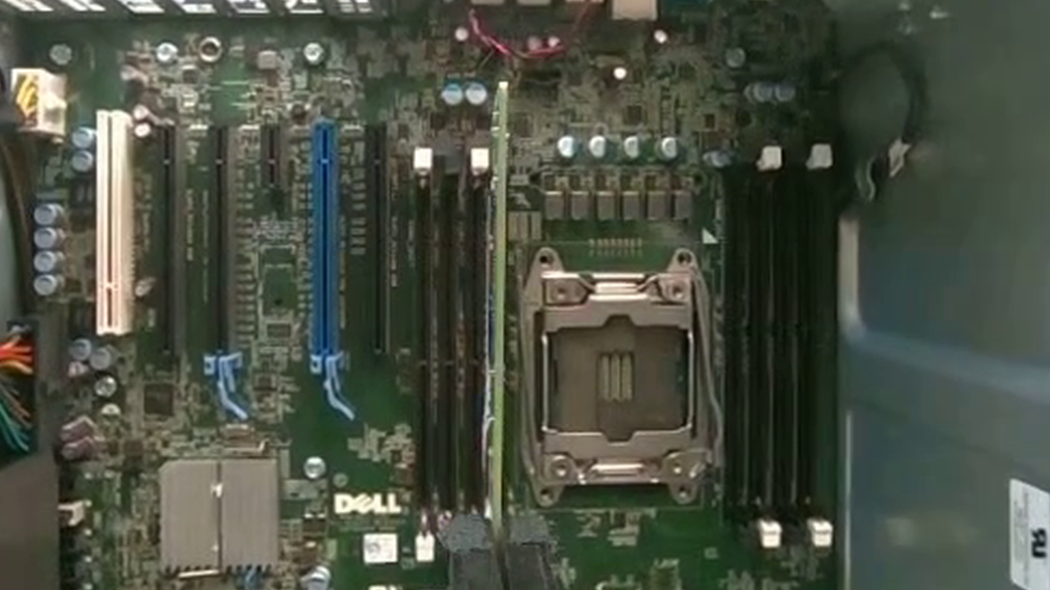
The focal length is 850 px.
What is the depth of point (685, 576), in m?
0.343
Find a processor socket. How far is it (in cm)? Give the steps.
Pixel: (614, 390)
Edges: (618, 274), (618, 485)
Size in pixels = 485 - 274 = 211 px
True size ≈ 8.4 cm
Depth = focal length · true size / size in pixels = 850 · 8.4 / 211 = 33.8 cm
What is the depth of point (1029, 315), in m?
0.235
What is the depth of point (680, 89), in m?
0.344
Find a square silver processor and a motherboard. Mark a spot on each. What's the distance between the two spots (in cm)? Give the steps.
Square silver processor: pixel (222, 502), depth ≈ 32.8 cm
Motherboard: pixel (308, 218), depth ≈ 33.9 cm
Difference in the image plane ≈ 11.5 cm
Depth difference = 33.9 - 32.8 = 1.1 cm
Distance = √(difference in the image plane² + depth difference²) = √(11.5² + 1.1²) = 11.6 cm
